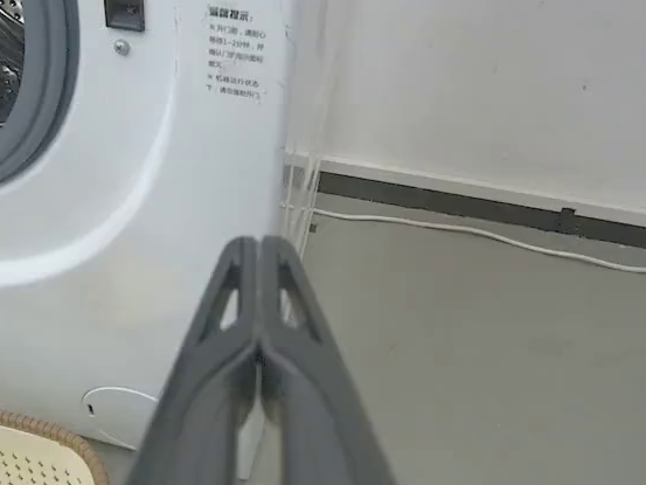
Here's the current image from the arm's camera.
How far does the camera sit from the point at (x=141, y=191)? Answer: The point at (x=141, y=191) has a depth from the camera of 14.0 in.
How far does the camera sit from the point at (x=617, y=437)? Answer: The point at (x=617, y=437) has a depth from the camera of 28.3 in.
How far does the camera sit from the point at (x=62, y=62)? Answer: The point at (x=62, y=62) has a depth from the camera of 12.6 in.
How far does the camera sit from the point at (x=601, y=56)? Answer: The point at (x=601, y=56) has a depth from the camera of 31.4 in.
How far does the camera sit from the point at (x=422, y=198)? Answer: The point at (x=422, y=198) has a depth from the camera of 37.8 in.
How far does the camera sit from the point at (x=396, y=102)? Answer: The point at (x=396, y=102) has a depth from the camera of 34.0 in.
